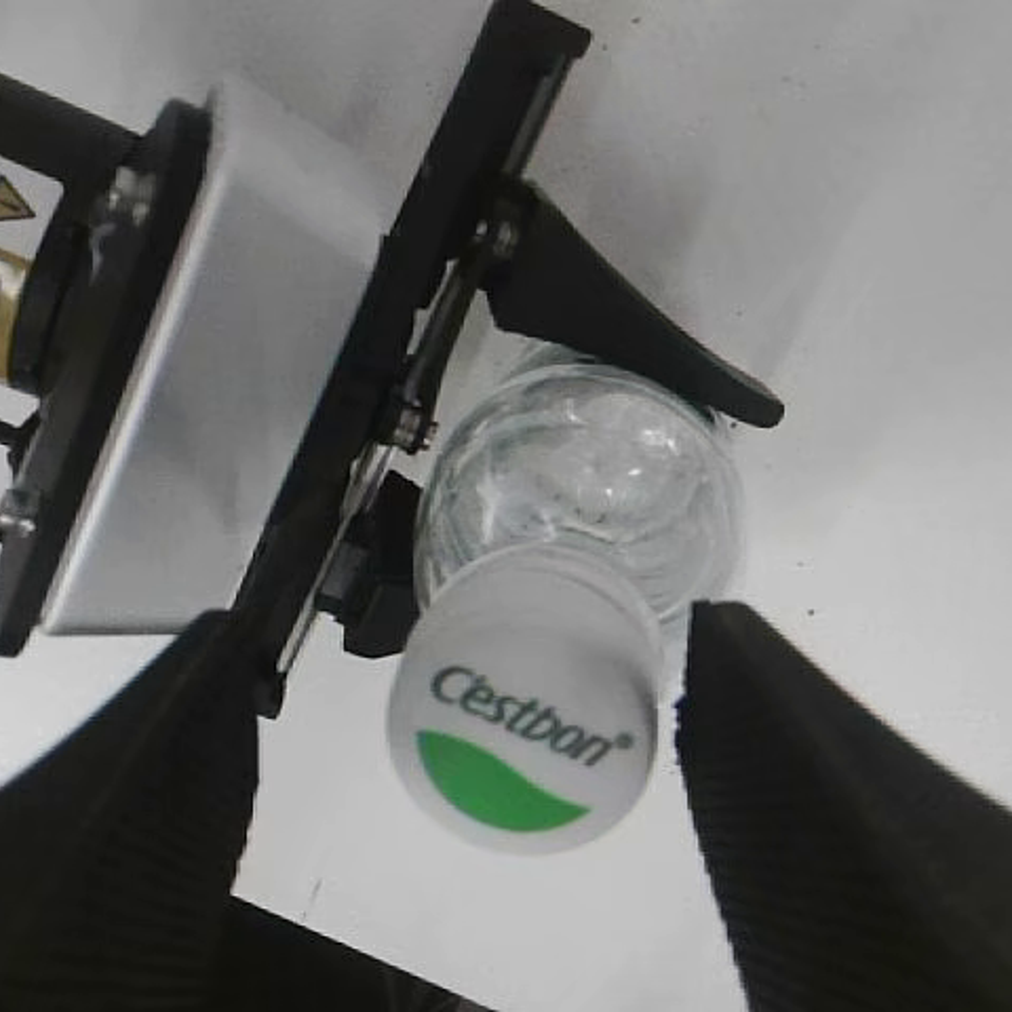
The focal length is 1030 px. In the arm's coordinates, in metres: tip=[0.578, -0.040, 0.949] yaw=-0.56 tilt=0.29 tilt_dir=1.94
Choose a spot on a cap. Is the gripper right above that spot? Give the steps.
Cap: at (523, 728)
Spot straight below the gripper: (471, 684)
Error right in the picture: about 0.007 m
Error up in the picture: about -0.003 m
Picture right, in the arm's axes = (cos(yaw), sin(yaw)) = (cos(-0.56), sin(-0.56)) = (0.847, -0.531)
Picture up, in the arm's axes = (-sin(yaw), cos(yaw)) = (0.531, 0.847)
Move = error right * picture right + error up * picture up = 0.007 * (0.847, -0.531) + (-0.003) * (0.531, 0.847) = (0.004, -0.006) m
New position = tip + move = (0.578, -0.040) + (0.004, -0.006) = (0.582, -0.046) m
Length of the move = sqrt(0.004^2 + (-0.006)^2) = 0.007 m
Lined up (within 0.02 m)? 0.007 < 0.02, so yes
